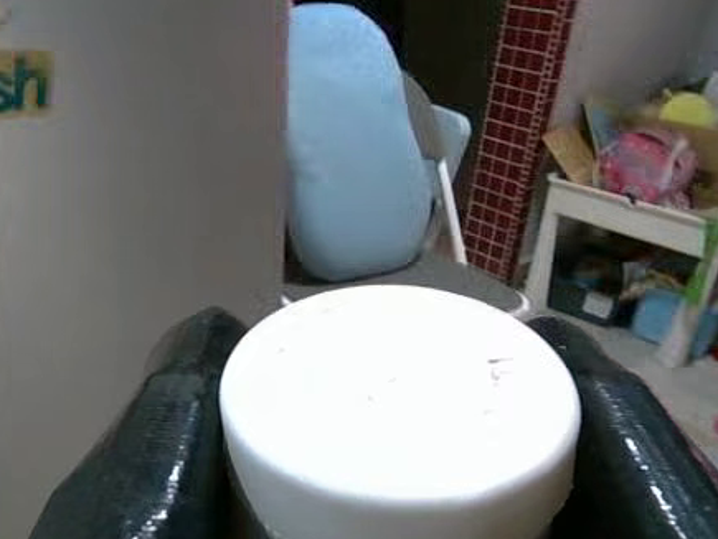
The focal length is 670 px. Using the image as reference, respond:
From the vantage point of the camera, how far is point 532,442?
6.1 cm

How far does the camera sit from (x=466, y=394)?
0.07 meters

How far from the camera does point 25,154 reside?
1.571 feet

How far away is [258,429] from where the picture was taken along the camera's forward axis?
61 millimetres

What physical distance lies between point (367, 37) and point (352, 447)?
3.731 feet

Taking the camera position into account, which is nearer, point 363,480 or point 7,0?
point 363,480

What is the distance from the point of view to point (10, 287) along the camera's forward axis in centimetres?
50.4

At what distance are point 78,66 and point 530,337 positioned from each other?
49.5 centimetres

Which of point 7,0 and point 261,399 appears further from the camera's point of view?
point 7,0

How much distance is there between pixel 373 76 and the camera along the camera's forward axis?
1.12 meters

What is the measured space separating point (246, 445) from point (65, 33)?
0.49 meters

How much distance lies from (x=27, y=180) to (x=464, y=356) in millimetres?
494

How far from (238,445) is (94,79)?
503 millimetres

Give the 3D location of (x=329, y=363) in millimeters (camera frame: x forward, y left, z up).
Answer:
(69, 3, -10)

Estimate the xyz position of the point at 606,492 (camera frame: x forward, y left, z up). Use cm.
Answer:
(6.3, -2.3, -2.1)

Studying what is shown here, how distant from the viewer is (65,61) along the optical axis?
478 millimetres

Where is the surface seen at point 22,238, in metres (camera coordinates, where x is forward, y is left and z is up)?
(0.498, 0.256, 0.024)

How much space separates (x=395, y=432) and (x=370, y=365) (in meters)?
0.01

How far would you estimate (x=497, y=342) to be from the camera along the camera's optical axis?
7.3cm

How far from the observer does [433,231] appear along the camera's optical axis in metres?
1.30
